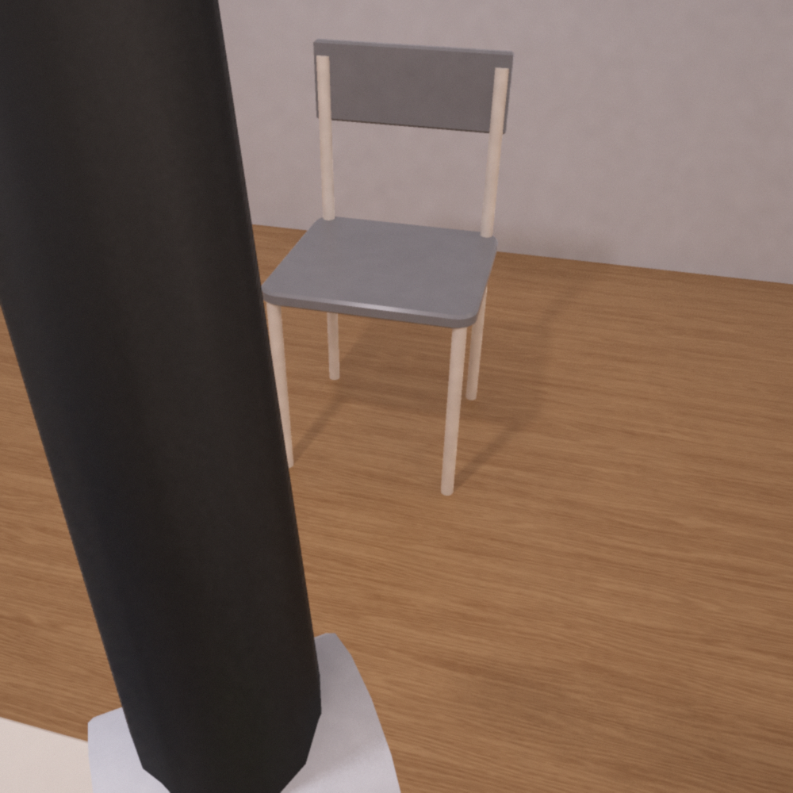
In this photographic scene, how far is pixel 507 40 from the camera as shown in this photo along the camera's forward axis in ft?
7.646

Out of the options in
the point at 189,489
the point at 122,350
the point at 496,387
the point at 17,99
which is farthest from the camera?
the point at 496,387

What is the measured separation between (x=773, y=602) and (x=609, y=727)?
0.462 metres

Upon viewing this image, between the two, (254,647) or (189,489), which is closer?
(189,489)

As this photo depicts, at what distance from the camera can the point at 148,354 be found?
0.198 meters

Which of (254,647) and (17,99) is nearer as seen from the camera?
(17,99)

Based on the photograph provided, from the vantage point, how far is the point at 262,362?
0.229 metres

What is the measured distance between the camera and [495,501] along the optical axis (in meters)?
1.645

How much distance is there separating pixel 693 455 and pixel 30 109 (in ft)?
5.970

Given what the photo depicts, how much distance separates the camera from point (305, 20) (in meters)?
2.433

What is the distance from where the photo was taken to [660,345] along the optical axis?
220.9 centimetres

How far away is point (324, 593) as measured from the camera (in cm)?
142.7

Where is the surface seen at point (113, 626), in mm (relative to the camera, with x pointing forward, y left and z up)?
(240, 92, -75)

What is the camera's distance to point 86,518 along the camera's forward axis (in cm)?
22.2

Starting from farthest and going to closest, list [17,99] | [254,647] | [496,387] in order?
1. [496,387]
2. [254,647]
3. [17,99]

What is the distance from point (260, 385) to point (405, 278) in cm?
130.9

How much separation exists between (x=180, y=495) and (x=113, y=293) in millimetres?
62

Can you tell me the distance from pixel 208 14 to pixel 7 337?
2.271 metres

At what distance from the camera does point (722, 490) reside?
1.689 m

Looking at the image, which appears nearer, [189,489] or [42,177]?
[42,177]

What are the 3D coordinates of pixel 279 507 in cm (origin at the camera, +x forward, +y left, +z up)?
(24.6, 3.9, -3.7)

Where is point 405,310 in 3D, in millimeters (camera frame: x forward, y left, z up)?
(1409, -17, 164)

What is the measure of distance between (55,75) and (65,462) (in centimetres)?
10.6
